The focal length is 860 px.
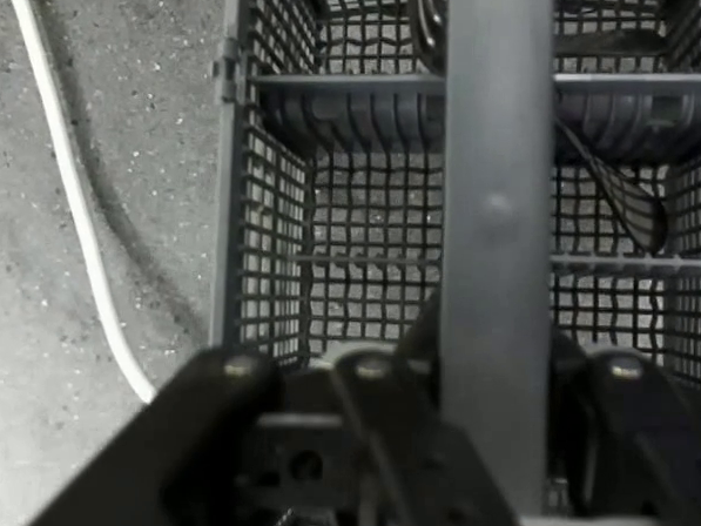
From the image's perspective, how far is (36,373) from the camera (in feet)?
1.695

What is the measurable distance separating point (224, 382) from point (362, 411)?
20mm

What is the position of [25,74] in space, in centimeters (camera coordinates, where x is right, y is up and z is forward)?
(-19.2, 11.2, 49.8)

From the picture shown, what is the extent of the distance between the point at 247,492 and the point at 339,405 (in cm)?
1.7

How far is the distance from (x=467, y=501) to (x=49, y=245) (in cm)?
45.6

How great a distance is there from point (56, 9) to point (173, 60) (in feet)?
0.261

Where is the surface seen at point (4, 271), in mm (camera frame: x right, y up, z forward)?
(-211, -5, 515)

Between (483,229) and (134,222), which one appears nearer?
(483,229)

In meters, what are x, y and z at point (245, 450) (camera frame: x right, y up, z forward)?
(-0.014, -0.025, 0.114)

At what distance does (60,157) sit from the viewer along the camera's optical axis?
1.585 feet

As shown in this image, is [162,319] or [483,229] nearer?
[483,229]

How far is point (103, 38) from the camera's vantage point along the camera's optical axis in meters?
0.483

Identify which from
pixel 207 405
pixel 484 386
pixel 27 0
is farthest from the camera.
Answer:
pixel 27 0

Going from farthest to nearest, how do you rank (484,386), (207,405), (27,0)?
(27,0) → (484,386) → (207,405)

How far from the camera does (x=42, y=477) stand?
0.523 meters

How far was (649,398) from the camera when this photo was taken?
0.405 feet

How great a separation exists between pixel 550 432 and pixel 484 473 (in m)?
0.048

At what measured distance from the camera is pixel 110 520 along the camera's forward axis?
0.094m

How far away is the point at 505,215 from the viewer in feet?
0.429

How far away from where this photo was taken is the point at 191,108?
475 millimetres

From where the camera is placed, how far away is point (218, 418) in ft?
0.372
